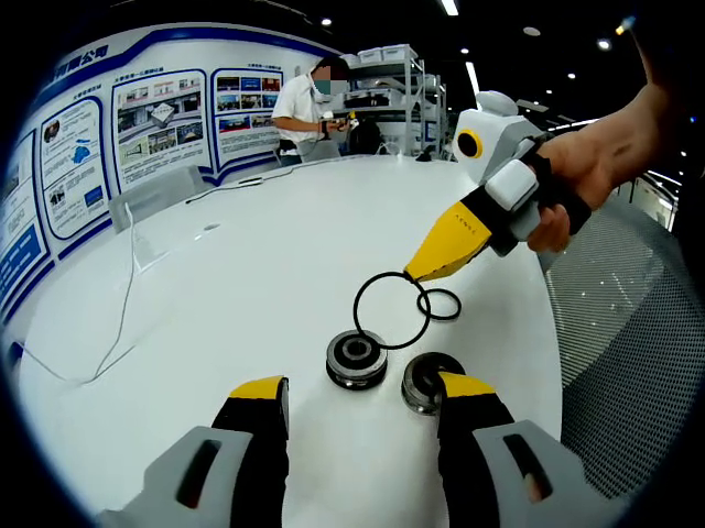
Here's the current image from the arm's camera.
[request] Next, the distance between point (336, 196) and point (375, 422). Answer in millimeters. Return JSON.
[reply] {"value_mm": 528}
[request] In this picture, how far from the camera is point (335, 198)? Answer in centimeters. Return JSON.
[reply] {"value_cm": 54.2}
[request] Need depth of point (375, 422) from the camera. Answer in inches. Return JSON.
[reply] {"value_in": 4.9}
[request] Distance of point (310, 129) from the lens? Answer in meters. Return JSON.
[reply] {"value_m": 1.309}
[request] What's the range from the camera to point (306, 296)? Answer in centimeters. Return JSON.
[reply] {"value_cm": 23.2}
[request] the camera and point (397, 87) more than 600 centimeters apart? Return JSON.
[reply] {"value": false}
